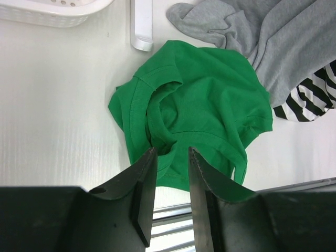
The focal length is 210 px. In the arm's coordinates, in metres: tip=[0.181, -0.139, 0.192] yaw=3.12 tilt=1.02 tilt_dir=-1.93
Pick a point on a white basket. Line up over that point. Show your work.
White basket: at (47, 10)
Going straight down, the gripper lands at: (115, 146)
Gap right in the image ≈ -0.089 m
Gap up in the image ≈ 0.135 m
Image right, in the arm's axes = (cos(yaw), sin(yaw)) = (cos(3.12), sin(3.12)) = (-1.000, 0.022)
Image up, in the arm's axes = (-sin(yaw), cos(yaw)) = (-0.022, -1.000)
Move = gap right · image right + gap up · image up = -0.089 · (-1.000, 0.022) + 0.135 · (-0.022, -1.000) = (0.086, -0.137) m
Goal = tip + move = (0.181, -0.139) + (0.086, -0.137) = (0.267, -0.276) m
Distance to move = √(0.086² + (-0.137)²) = 0.162 m
Lined up before moving (within 0.02 m)? 0.162 ≥ 0.02, so no
